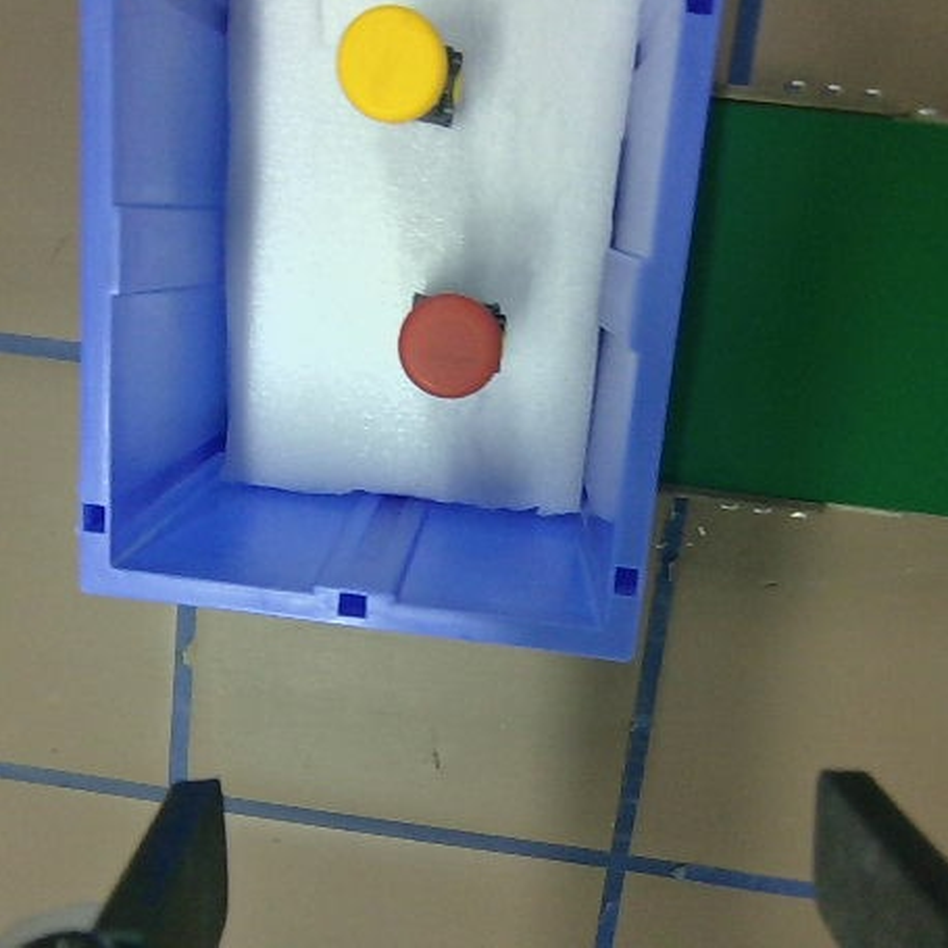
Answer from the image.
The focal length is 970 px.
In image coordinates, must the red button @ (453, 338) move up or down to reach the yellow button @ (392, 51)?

up

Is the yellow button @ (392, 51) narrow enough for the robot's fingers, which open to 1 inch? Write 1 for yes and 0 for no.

0

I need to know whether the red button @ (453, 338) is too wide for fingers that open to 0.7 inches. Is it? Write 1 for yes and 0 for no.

1

